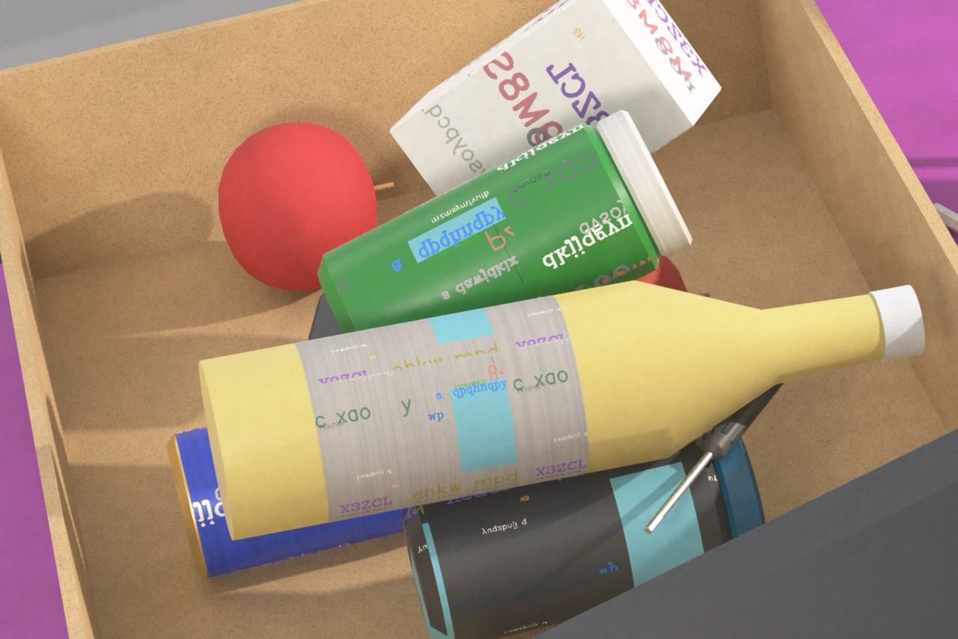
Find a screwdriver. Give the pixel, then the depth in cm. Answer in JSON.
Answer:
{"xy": [717, 447], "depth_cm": 176.6}

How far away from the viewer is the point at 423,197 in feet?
6.992

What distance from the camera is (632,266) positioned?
180.4 centimetres

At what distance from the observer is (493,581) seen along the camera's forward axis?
1759 mm

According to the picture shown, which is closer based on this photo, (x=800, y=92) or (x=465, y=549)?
(x=465, y=549)

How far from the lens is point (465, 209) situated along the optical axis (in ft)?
5.905

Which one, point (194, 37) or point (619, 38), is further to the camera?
point (194, 37)

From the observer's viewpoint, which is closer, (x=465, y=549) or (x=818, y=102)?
(x=465, y=549)

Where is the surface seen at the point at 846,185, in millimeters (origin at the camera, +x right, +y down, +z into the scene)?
(174, -63, 1987)

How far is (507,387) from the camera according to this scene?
1719 mm

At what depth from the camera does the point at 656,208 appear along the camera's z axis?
179.3cm

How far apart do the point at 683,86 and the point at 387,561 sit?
0.831 feet

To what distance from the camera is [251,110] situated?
2097 mm

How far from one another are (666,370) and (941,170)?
1.294 ft

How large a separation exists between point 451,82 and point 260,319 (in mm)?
194

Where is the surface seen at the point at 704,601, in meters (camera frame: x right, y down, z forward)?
(0.059, 0.073, 1.091)

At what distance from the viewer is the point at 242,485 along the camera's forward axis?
1709 mm

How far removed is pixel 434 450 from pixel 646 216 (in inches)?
6.01

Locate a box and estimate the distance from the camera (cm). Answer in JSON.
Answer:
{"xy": [558, 88], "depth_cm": 188.9}
